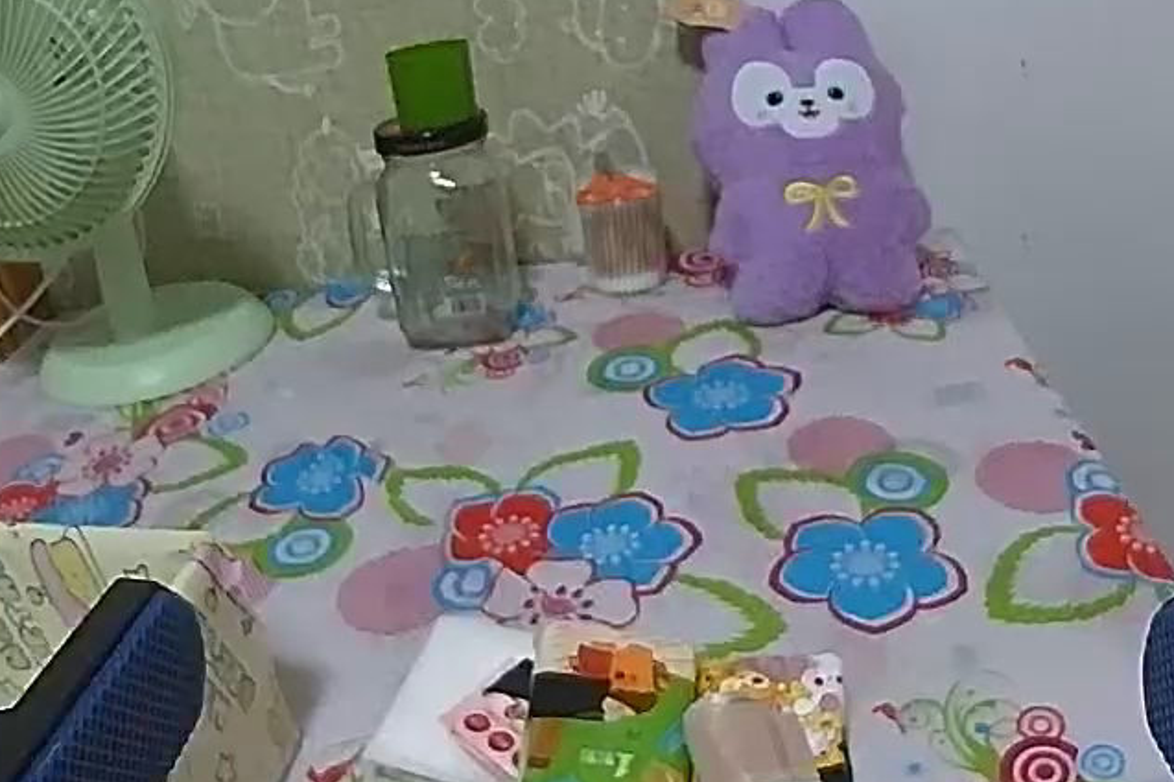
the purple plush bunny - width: 0.122 m
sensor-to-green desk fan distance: 0.547 m
